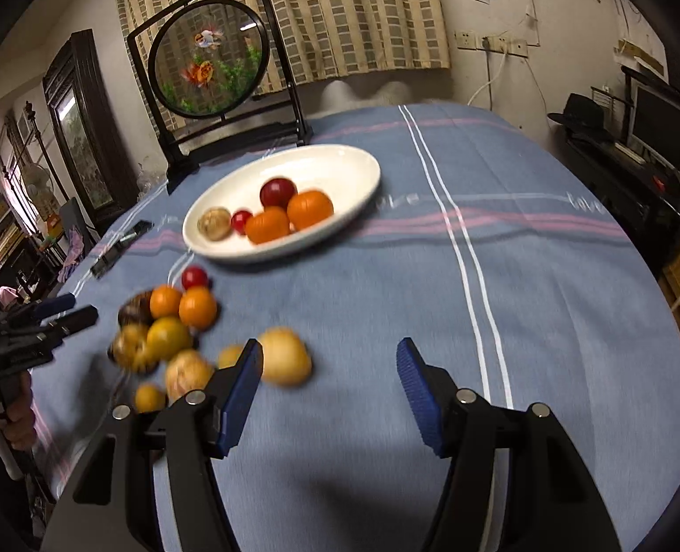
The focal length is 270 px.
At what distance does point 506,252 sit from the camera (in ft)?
0.645

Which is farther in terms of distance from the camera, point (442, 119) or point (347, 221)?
point (442, 119)

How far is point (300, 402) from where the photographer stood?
6.11 inches

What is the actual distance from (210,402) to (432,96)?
1.229m

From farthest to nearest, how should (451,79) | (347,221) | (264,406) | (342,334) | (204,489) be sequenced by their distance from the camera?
1. (451,79)
2. (347,221)
3. (342,334)
4. (264,406)
5. (204,489)

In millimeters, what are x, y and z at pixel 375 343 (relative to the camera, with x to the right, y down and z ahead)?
(23, 45, 175)

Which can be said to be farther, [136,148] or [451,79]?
[136,148]

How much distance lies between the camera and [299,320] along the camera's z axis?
201mm

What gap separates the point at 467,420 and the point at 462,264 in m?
0.162

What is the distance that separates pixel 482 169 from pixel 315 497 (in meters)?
0.372

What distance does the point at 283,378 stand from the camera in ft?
0.491

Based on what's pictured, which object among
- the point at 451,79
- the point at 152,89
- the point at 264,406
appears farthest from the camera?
the point at 451,79

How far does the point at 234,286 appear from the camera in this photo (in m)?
0.245

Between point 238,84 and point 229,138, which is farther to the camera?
point 229,138

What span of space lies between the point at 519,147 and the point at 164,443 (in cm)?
51.2

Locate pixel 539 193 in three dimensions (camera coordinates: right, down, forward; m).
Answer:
(0.231, -0.095, 0.239)

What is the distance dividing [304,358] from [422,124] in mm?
472

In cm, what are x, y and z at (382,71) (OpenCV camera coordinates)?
(18.4, -84.0, 87.1)

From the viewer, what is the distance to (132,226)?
1.443 feet

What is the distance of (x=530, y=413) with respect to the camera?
60 millimetres

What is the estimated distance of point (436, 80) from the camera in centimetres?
85.1

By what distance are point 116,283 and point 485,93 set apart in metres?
1.327

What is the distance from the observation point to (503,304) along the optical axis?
17.0 centimetres
